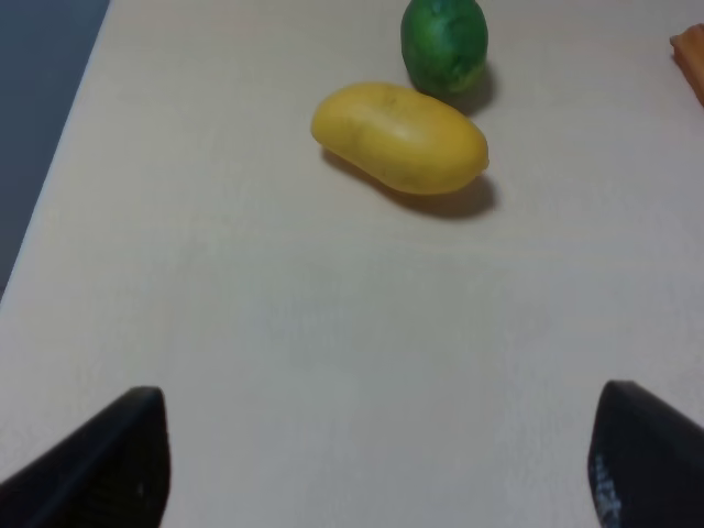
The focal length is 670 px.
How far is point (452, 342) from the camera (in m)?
0.358
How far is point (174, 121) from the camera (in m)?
0.450
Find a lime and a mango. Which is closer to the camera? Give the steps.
Lime: at (442, 45), depth ~ 45.7 cm
Mango: at (402, 136), depth ~ 37.8 cm
Compare the depths: 37.8 < 45.7
Closer to the camera: mango
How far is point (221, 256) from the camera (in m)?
0.385
